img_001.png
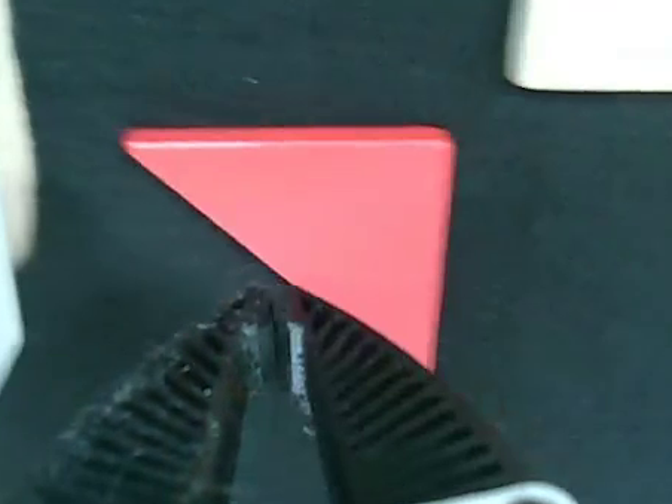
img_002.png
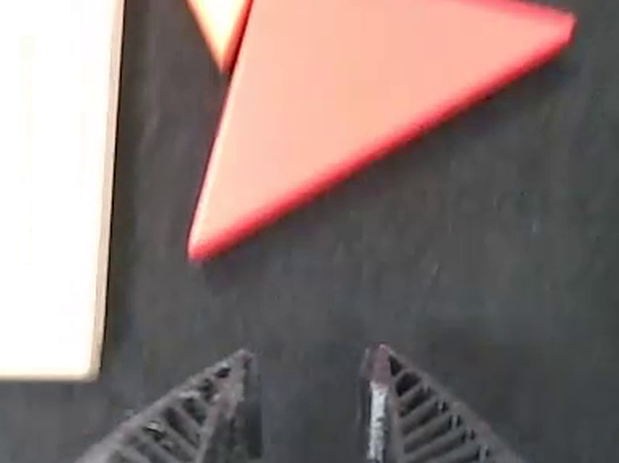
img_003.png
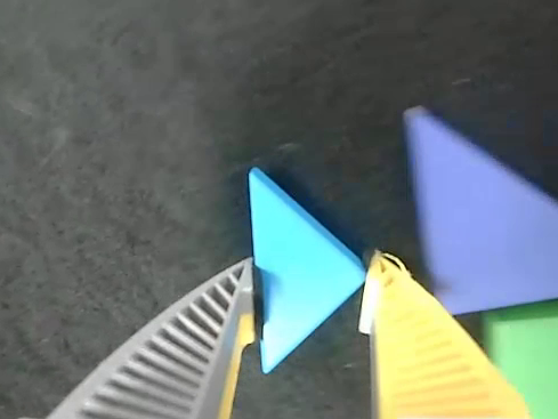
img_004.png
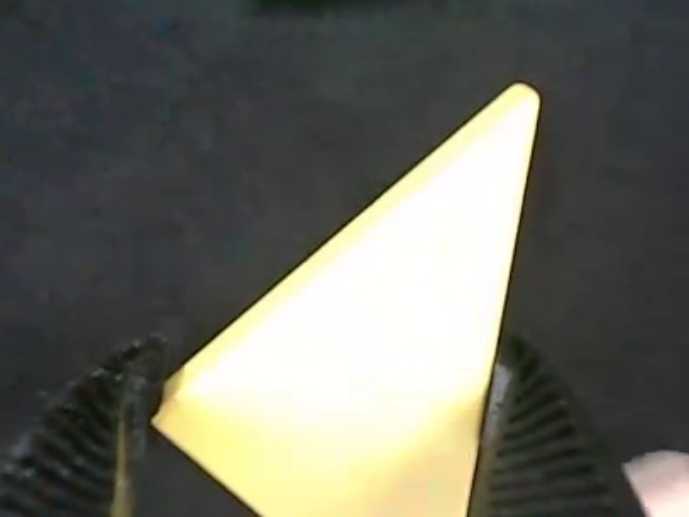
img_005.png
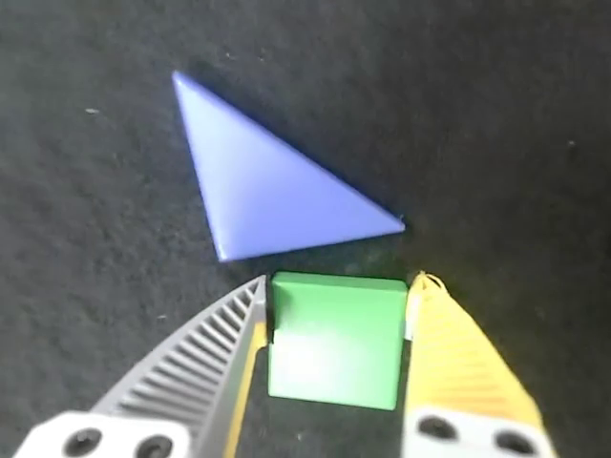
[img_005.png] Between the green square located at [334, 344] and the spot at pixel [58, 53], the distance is 99 mm.
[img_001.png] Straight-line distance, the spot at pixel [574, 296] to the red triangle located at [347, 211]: 64 mm.
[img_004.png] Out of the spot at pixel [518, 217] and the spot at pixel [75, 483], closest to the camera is the spot at pixel [75, 483].
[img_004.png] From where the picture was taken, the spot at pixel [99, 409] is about 105 mm away.
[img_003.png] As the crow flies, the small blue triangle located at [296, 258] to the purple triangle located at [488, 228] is 44 mm.
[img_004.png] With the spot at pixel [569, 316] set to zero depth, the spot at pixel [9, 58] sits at -25 mm.
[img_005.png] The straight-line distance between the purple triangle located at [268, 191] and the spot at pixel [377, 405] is 63 mm.
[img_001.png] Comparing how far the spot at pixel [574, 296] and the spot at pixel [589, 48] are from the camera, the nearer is the spot at pixel [589, 48].
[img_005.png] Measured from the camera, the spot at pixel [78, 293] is 123 mm away.
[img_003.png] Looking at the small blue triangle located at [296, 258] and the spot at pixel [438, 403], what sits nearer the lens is the spot at pixel [438, 403].
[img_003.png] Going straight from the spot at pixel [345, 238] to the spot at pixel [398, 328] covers 29 mm.
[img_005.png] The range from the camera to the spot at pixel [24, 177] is 115 mm.
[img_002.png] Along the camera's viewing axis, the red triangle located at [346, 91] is 159 mm out.
